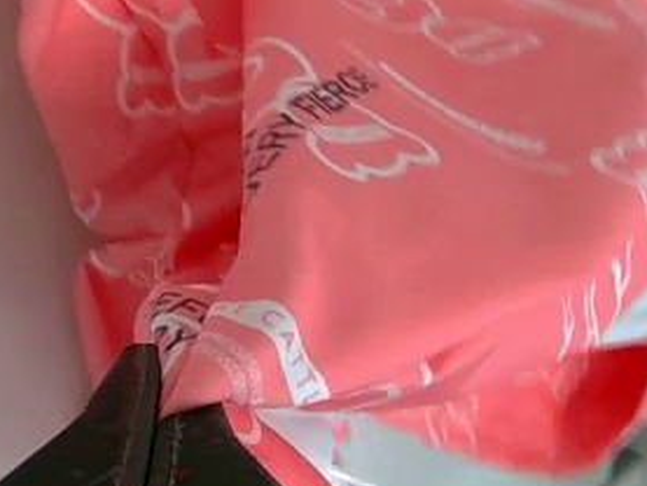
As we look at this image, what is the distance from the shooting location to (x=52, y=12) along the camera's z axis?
0.263 meters

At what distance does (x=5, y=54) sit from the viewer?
29.2 cm

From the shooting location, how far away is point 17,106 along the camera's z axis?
0.300 meters

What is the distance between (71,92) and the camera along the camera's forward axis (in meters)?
0.279

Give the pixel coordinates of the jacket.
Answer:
[435,143]

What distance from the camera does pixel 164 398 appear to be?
11.6 cm

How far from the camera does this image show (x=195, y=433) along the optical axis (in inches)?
4.04

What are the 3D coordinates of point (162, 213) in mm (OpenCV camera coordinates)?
(-54, -10, 300)

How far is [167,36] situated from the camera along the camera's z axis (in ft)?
0.940

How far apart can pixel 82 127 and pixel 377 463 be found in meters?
0.330

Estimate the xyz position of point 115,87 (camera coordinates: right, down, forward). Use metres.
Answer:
(-0.066, -0.049, 0.286)

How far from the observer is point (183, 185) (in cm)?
30.0
